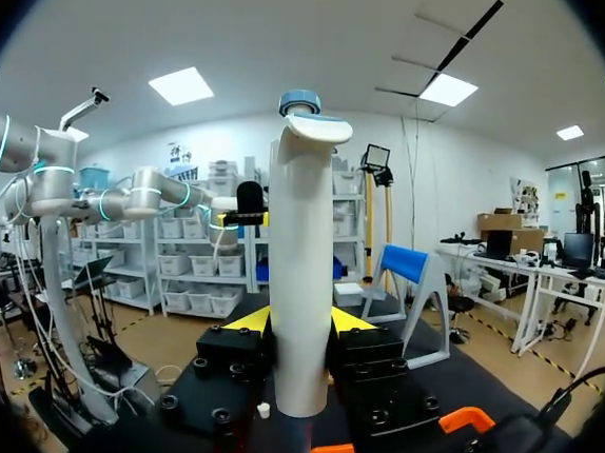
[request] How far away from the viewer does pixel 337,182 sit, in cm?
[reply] 220.7
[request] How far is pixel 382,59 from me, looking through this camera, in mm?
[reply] 1587
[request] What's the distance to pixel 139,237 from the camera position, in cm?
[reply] 225.5
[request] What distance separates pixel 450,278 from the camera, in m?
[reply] 1.796
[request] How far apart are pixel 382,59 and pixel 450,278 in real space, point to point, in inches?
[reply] 88.0
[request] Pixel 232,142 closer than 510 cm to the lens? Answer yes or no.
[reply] Yes.
